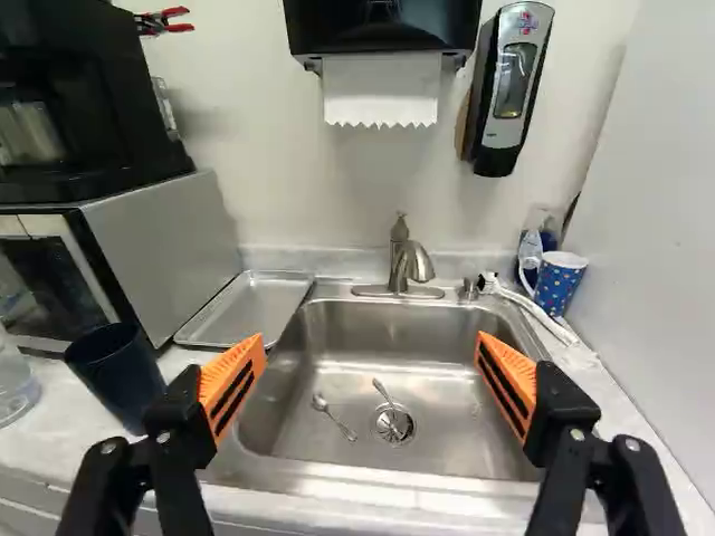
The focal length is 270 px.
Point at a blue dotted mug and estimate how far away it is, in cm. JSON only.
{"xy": [562, 268], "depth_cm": 58.4}
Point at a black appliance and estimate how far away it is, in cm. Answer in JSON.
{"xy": [85, 133], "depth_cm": 45.4}
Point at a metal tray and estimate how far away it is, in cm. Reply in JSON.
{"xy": [259, 302], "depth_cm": 71.2}
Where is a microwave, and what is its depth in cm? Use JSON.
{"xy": [142, 256], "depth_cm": 48.2}
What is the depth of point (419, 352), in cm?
75.9
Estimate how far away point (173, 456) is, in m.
0.097
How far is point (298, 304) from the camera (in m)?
0.688
